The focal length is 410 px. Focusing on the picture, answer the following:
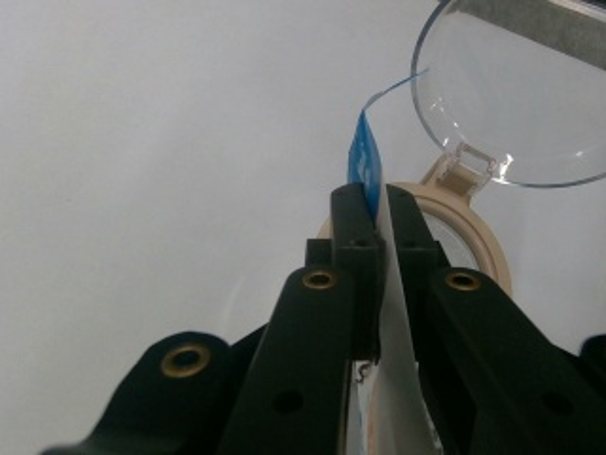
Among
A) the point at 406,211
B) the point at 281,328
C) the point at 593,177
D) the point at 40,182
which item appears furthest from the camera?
the point at 40,182

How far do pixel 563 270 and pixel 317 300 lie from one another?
25.4cm

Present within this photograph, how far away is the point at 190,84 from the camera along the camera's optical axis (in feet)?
0.931

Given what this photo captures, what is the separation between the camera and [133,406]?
0.181 feet

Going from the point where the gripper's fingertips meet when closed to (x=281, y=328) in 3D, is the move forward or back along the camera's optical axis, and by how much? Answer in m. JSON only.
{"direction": "back", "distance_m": 0.040}

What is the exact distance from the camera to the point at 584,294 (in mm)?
255

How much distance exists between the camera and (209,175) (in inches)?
10.32

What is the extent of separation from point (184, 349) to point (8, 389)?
0.671 ft

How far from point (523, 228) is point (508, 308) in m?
0.231

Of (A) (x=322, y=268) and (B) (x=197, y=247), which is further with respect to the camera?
(B) (x=197, y=247)

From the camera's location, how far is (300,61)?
0.977 feet

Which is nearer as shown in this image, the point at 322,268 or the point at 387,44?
the point at 322,268

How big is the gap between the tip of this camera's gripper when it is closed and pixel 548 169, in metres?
0.080

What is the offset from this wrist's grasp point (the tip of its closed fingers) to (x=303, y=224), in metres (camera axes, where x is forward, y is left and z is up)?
(0.149, 0.014, -0.003)

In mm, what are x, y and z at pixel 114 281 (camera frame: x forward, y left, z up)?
(236, 103, -30)

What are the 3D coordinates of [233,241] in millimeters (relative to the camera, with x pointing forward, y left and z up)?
(249, 40, -8)

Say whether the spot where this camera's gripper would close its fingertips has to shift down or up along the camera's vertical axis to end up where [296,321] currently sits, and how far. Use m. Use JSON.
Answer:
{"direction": "down", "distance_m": 0.020}

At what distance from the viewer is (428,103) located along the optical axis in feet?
0.459

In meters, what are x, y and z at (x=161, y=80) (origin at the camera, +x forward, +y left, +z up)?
(0.283, 0.093, 0.098)

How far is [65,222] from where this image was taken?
0.805ft

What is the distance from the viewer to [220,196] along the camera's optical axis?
258mm

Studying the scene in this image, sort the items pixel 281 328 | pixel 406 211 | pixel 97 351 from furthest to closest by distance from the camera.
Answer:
pixel 97 351, pixel 406 211, pixel 281 328

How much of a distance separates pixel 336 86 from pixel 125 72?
0.463ft

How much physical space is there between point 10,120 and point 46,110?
0.066 feet

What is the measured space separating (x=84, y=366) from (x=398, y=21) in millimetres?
317

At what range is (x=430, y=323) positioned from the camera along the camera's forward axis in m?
0.075

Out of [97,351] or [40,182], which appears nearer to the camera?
[97,351]
